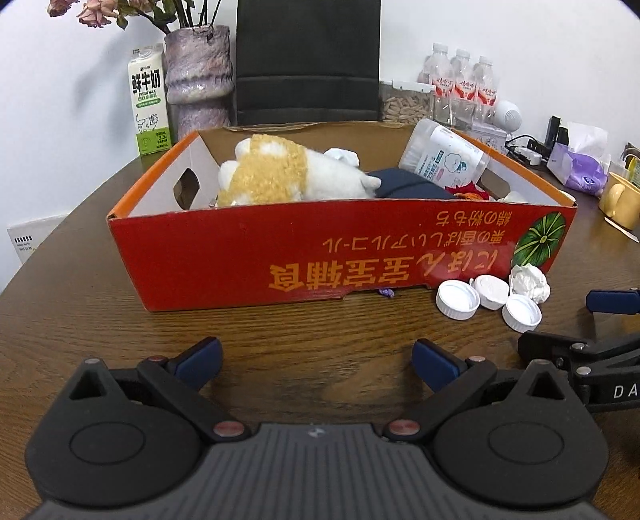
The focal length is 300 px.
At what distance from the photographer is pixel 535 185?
0.700 feet

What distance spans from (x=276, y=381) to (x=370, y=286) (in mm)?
81

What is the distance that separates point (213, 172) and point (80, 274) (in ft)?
0.605

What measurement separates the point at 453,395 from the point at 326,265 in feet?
0.353

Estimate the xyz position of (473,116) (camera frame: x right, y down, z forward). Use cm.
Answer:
(34.3, -33.4, 53.3)

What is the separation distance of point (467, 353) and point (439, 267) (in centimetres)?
5.8

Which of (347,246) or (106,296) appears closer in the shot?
(347,246)

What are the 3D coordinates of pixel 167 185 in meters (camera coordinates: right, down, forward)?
(-0.116, -0.063, 0.203)

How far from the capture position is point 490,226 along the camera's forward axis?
164 millimetres

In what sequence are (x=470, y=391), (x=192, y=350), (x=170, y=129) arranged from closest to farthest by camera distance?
(x=470, y=391)
(x=192, y=350)
(x=170, y=129)

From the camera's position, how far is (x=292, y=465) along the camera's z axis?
4.8 centimetres

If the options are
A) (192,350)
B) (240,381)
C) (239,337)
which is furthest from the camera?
(239,337)

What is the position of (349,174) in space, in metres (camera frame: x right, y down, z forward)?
(0.025, -0.074, 0.229)

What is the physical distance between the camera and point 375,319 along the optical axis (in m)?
0.178

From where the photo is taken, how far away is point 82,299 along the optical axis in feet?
0.605

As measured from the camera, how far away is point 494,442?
0.047 m

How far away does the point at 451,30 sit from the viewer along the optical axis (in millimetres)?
461

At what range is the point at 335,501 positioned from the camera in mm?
39

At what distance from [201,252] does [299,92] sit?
43.7cm

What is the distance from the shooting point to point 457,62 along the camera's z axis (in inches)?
19.43

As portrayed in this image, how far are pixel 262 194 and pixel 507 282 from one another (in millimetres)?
193

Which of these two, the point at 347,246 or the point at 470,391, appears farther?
the point at 347,246

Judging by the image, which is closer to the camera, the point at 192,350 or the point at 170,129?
the point at 192,350
